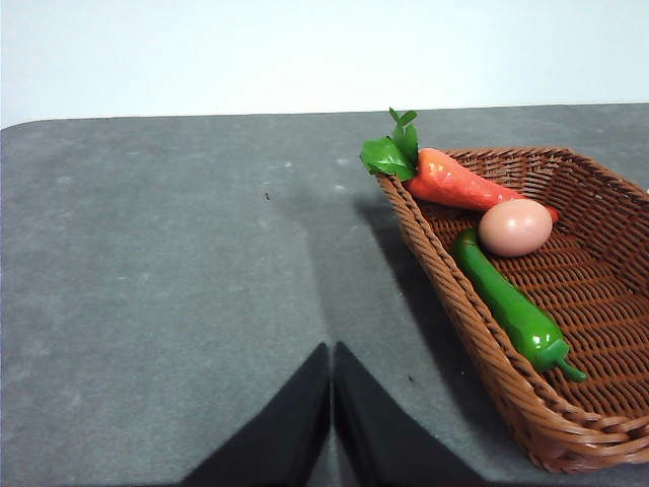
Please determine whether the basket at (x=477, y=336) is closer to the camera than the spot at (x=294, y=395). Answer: no
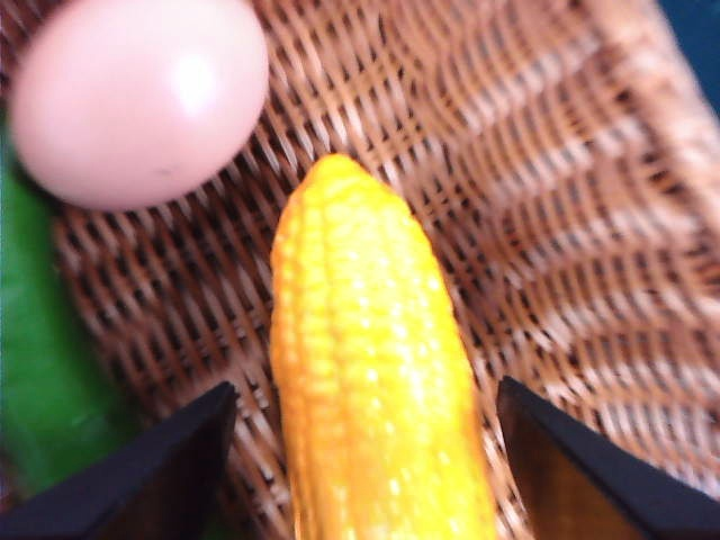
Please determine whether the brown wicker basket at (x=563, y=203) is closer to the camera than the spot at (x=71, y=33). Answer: no
